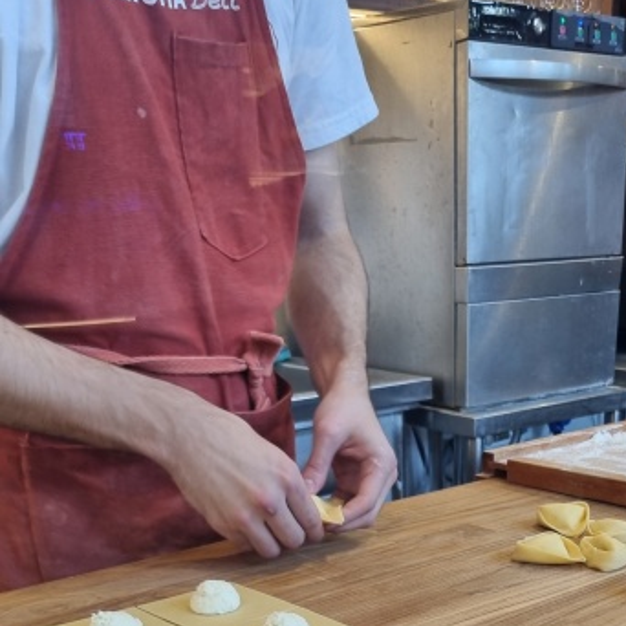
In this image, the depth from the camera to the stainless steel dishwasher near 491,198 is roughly 2.35 m.
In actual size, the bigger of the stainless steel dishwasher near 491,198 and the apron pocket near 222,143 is the stainless steel dishwasher.
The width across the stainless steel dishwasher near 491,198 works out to 0.41 m.
